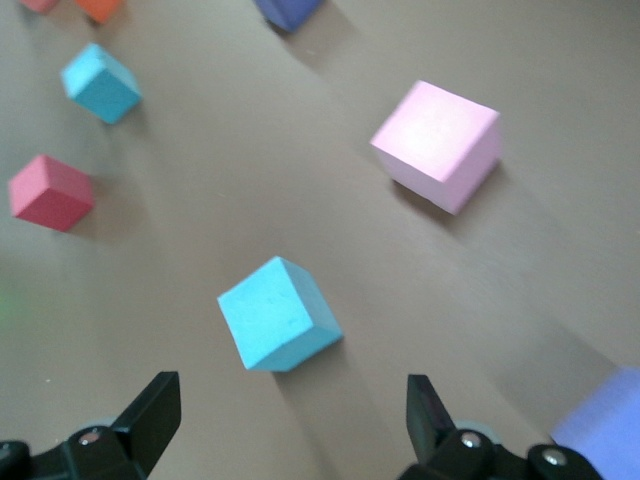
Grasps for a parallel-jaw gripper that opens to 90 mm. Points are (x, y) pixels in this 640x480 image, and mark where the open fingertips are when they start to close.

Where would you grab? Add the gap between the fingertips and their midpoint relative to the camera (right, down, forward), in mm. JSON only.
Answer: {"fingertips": [[386, 180], [502, 128]], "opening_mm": 90, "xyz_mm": [90, -64, 290]}

